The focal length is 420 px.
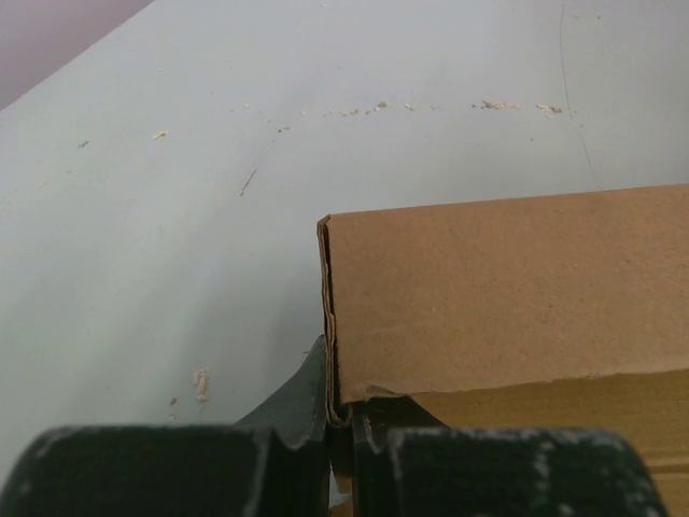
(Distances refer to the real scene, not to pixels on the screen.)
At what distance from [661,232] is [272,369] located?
141 millimetres

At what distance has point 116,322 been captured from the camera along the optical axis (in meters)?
0.191

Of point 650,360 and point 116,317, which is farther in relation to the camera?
point 116,317

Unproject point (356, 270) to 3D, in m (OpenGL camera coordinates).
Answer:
(0.002, -0.002, -0.100)

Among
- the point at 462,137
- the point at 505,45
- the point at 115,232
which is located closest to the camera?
the point at 115,232

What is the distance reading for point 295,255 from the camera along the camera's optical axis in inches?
8.27

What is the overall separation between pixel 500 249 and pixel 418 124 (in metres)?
0.189

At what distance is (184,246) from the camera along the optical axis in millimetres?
217

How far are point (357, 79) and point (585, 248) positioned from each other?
24.6 centimetres

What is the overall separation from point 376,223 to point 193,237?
14.3cm

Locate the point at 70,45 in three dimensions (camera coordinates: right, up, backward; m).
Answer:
(-0.256, 0.199, -0.384)

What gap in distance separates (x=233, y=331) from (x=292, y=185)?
0.307 feet

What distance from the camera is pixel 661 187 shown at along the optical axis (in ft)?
0.353

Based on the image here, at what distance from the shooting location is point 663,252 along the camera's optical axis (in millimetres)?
97

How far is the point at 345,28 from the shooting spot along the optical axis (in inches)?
13.73

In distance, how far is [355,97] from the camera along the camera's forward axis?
290mm

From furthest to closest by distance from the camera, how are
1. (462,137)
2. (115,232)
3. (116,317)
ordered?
(462,137)
(115,232)
(116,317)

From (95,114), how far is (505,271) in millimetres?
306

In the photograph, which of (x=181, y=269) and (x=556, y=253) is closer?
(x=556, y=253)

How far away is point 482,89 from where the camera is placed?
0.949 ft

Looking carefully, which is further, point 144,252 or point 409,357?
point 144,252

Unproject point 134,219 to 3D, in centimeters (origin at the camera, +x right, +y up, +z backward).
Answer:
(-11.8, 2.4, -23.0)

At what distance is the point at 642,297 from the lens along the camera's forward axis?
0.091 m
